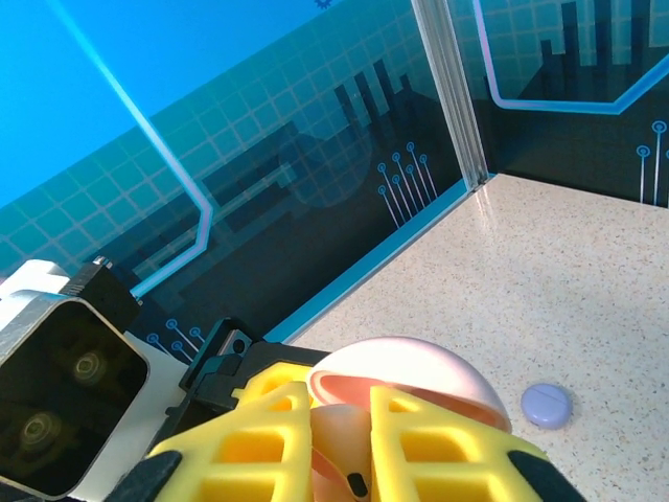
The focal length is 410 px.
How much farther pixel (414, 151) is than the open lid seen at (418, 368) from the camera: 71.3 centimetres.
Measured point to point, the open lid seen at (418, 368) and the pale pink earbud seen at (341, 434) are 2.2 centimetres apart.
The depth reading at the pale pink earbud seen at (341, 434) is 8.4 centimetres.
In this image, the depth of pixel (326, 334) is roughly 68.9 centimetres.
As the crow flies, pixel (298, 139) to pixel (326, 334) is 32.8 centimetres.
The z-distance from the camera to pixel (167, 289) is 65.4 centimetres.
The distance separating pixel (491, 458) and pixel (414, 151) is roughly 79.0 centimetres.
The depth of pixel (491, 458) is 6.1 centimetres.
